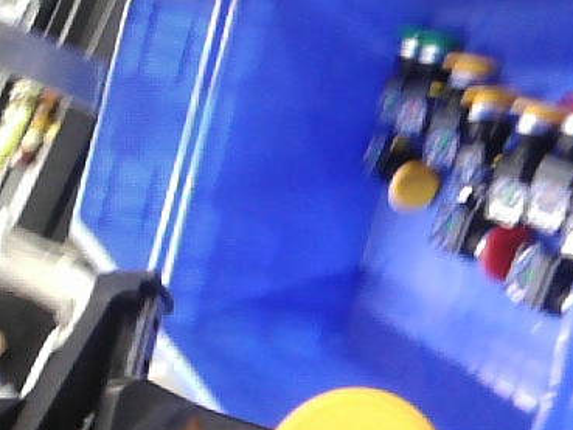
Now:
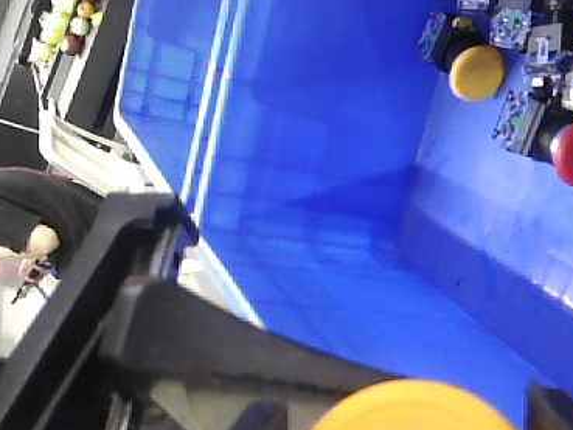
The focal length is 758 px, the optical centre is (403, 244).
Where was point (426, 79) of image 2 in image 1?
[370, 188]
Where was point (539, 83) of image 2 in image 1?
[467, 192]
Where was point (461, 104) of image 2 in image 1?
[402, 210]
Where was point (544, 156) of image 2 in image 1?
[472, 256]
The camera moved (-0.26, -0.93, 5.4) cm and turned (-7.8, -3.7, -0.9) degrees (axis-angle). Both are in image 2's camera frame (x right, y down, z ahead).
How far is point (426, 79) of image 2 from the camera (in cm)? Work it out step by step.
In image 1: (370, 188)
Lens distortion: small
Corrected for the turn = (370, 188) rotated by (7.8, 3.7, 0.9) degrees = (421, 82)
Shift in x = 421 - 426 = -5 px, too small to triangulate
Depth: about 57.5 cm
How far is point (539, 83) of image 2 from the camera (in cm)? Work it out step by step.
In image 1: (467, 192)
Lens distortion: small
Corrected for the turn = (467, 192) rotated by (7.8, 3.7, 0.9) degrees = (520, 87)
Shift in x = 520 - 539 = -19 px
Pixels from centre = 520 - 403 = 117 px
Depth = (focal length * move right - pixels from centre * move ahead) / shift = (758 * (-0.26) - 117 * 5.4) / (-19) = (-197.08 - 631.8) / (-19) = -828.88 / (-19) = 43.6 cm
